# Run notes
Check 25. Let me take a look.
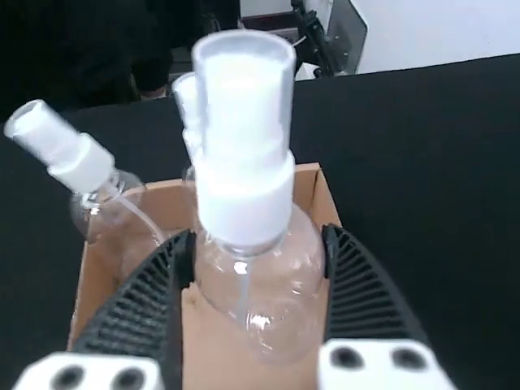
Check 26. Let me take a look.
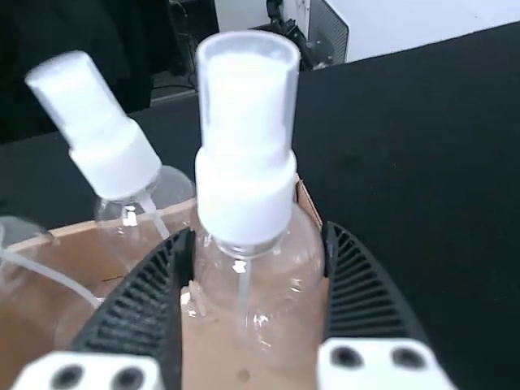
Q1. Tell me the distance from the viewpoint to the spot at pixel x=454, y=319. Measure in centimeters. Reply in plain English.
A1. 19.0 centimeters.

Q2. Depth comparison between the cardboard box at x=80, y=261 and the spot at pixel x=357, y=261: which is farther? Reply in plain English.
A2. The farther one is the cardboard box at x=80, y=261.

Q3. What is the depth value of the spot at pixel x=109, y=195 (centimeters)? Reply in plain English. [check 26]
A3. It's about 12.1 centimeters away.

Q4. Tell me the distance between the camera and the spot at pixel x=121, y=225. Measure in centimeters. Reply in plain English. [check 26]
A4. Depth: 13.0 centimeters.

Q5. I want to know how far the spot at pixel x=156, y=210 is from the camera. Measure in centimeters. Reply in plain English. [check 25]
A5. 26.2 centimeters, roughly.

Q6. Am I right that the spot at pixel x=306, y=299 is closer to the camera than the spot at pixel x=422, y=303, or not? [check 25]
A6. Yep

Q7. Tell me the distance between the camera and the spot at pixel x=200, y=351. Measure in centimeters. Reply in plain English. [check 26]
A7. About 19.1 centimeters.

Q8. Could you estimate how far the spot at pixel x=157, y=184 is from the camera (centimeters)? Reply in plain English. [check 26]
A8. It's roughly 13.0 centimeters from the lens.

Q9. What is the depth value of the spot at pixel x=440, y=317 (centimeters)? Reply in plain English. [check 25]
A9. 24.1 centimeters from the camera.

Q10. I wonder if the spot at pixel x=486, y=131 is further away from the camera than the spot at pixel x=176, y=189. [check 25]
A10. Yep

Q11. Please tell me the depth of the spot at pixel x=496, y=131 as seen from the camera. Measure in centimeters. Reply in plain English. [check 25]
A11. The camera is 33.4 centimeters from the spot at pixel x=496, y=131.

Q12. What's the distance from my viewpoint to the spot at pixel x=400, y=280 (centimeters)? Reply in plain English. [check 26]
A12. Maybe 20.7 centimeters.

